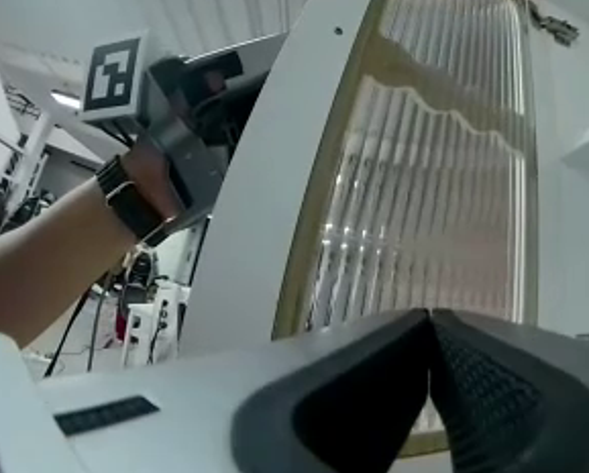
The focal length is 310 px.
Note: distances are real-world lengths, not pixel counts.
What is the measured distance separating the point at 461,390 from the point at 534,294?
0.721 feet

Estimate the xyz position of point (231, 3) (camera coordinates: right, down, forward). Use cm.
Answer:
(-53.7, -144.4, 178.2)

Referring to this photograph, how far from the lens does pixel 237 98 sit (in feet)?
0.764

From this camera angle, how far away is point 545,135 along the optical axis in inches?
9.71

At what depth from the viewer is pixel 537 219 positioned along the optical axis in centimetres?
23.6

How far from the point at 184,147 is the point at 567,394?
9.92 inches

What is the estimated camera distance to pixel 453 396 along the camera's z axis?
88 millimetres

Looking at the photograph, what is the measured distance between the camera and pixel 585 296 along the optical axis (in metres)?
0.217

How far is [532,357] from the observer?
0.059m

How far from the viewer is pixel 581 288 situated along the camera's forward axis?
219 millimetres

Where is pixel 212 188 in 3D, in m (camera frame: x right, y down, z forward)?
(-0.063, -0.034, 0.249)

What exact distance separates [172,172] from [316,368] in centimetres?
21.4

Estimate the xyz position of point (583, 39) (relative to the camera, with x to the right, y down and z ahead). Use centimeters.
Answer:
(41.1, -29.1, 25.7)

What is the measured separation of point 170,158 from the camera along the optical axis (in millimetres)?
242

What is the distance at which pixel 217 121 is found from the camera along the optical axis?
0.247 meters
